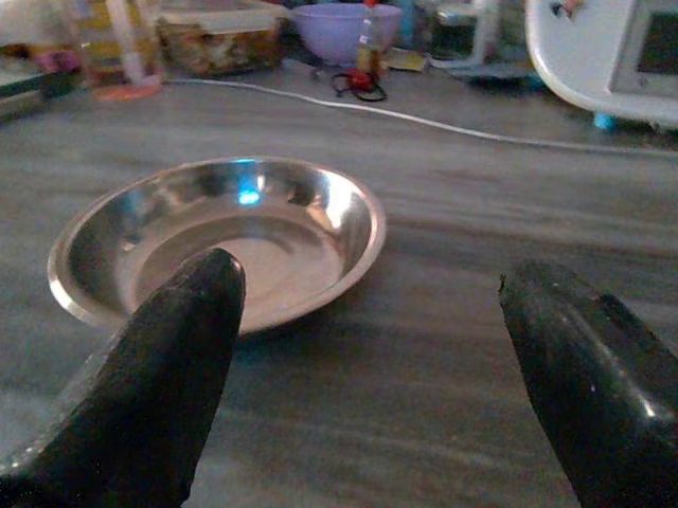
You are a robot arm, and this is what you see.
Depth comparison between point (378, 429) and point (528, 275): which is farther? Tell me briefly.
Given point (378, 429) and point (528, 275), the farther one from the lens is point (378, 429).
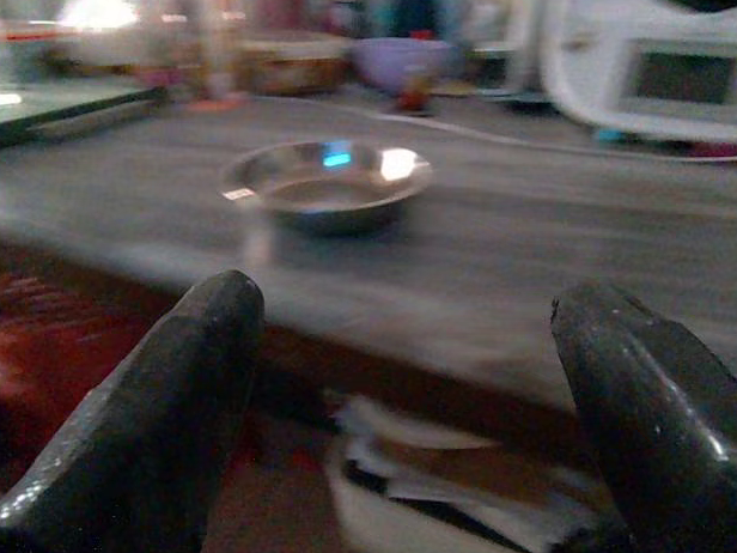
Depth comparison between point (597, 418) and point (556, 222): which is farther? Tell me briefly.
Given point (597, 418) and point (556, 222), the farther one from the lens is point (556, 222).
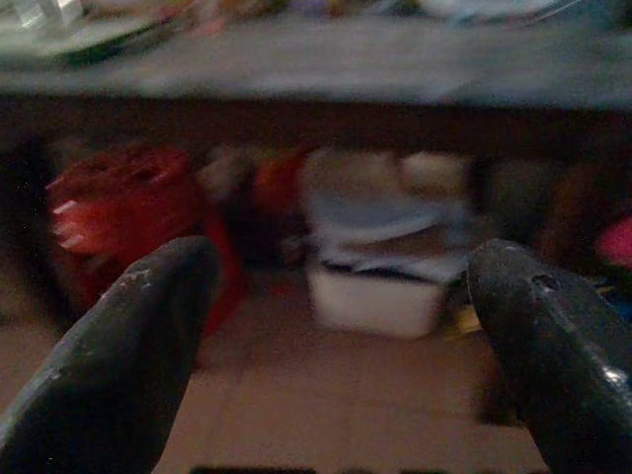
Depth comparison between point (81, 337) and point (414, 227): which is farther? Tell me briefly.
Given point (81, 337) and point (414, 227), the farther one from the lens is point (414, 227).
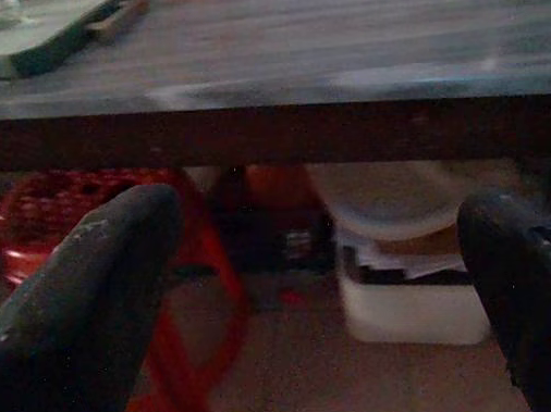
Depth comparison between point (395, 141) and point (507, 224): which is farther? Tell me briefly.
Given point (395, 141) and point (507, 224), the farther one from the lens is point (395, 141).
